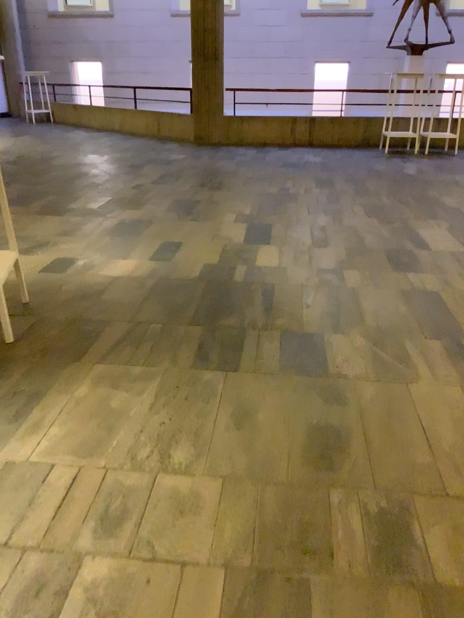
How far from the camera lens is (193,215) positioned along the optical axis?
446cm

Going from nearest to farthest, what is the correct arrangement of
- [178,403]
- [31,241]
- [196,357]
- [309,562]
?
[309,562] → [178,403] → [196,357] → [31,241]

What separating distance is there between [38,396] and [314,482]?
107 centimetres

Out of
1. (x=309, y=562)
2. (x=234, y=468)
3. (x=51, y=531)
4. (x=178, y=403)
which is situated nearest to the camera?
(x=309, y=562)

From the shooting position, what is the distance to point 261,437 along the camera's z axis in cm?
172

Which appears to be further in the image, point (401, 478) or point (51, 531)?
point (401, 478)

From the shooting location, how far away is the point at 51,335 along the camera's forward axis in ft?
7.78

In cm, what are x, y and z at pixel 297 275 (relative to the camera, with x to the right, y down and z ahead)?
(40, -16, 313)

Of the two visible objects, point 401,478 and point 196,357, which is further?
point 196,357

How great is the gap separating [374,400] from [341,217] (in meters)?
2.82

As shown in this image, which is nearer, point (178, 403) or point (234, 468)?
point (234, 468)

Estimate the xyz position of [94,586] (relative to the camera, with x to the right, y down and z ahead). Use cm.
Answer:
(-32, 67, 121)

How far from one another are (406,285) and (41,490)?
229 centimetres

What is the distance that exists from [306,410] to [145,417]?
58 centimetres

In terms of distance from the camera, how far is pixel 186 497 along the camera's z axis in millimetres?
1468

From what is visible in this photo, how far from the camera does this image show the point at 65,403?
1.89 meters

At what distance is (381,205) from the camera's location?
16.2 ft

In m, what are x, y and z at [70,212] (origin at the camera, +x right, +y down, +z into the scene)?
(-1.39, -0.77, 4.42)

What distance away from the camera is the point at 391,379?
81.1 inches

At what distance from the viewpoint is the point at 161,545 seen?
1313mm

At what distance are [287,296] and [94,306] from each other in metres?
1.03

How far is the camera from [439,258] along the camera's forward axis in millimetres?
3467

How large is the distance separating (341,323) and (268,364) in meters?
0.55
